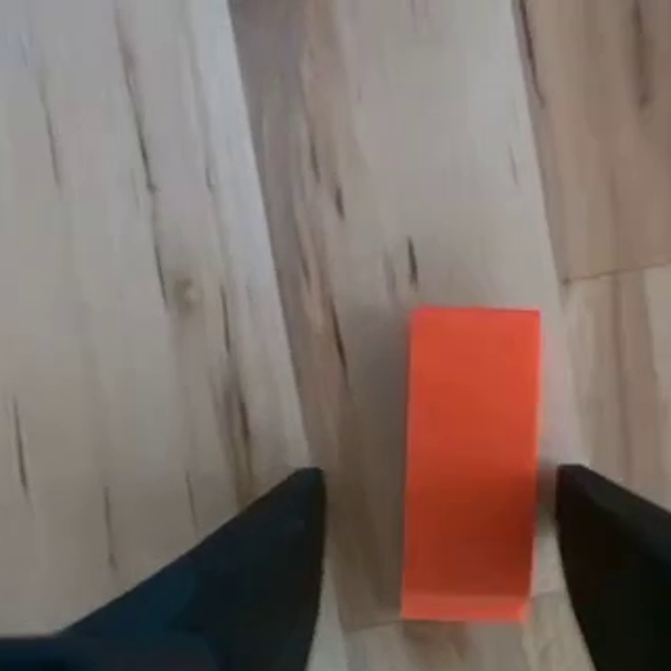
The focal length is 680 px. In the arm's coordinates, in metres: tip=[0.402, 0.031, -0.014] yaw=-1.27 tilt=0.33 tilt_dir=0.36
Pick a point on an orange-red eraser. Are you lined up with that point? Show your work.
Orange-red eraser: at (468, 462)
Where the gripper would land: (448, 494)
Error right in the image ≈ 0.000 m
Error up in the image ≈ 0.008 m
Image right, in the arm's axes = (cos(yaw), sin(yaw)) = (cos(-1.27), sin(-1.27)) = (0.296, -0.955)
Image up, in the arm's axes = (-sin(yaw), cos(yaw)) = (0.955, 0.296)
Move = error right * image right + error up * image up = 0.000 * (0.296, -0.955) + 0.008 * (0.955, 0.296) = (0.008, 0.002) m
New position = tip + move = (0.402, 0.031) + (0.008, 0.002) = (0.410, 0.033) m
Length of the move = sqrt(0.008^2 + 0.002^2) = 0.008 m
Lined up (within 0.02 m)? 0.008 < 0.02, so yes
